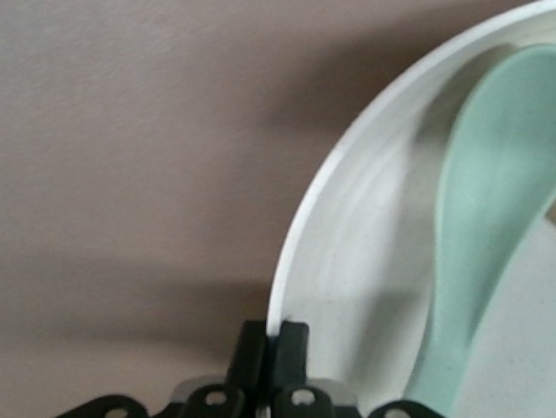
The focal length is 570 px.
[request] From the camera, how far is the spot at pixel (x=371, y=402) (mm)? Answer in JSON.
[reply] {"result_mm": 175}
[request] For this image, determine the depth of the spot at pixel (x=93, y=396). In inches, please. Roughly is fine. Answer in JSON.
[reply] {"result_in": 8}
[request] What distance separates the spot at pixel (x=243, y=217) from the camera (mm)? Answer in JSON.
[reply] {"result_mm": 184}
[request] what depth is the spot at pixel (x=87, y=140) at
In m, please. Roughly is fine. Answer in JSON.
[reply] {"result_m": 0.18}
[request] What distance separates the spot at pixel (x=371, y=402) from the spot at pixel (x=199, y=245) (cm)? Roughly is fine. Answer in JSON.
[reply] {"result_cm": 7}
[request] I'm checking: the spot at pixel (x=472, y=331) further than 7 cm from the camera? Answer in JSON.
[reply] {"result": true}
